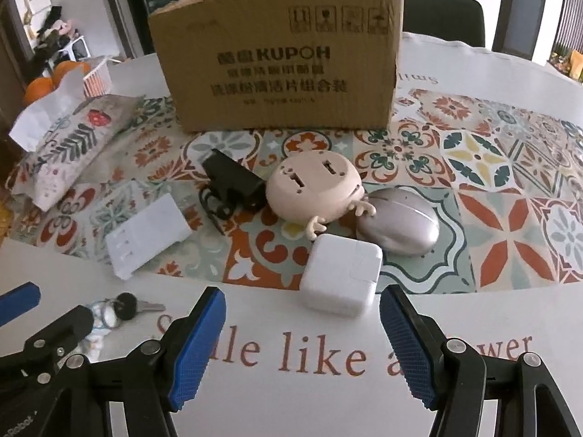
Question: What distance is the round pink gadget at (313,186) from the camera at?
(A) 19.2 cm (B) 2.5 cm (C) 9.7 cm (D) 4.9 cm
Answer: A

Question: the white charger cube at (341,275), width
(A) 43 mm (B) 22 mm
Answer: A

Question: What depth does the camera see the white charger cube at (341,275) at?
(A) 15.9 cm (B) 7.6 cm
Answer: A

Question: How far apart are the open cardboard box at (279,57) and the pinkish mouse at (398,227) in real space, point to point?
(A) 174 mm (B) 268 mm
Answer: A

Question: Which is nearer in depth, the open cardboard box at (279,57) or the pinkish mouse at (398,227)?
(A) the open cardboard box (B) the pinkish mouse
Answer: B

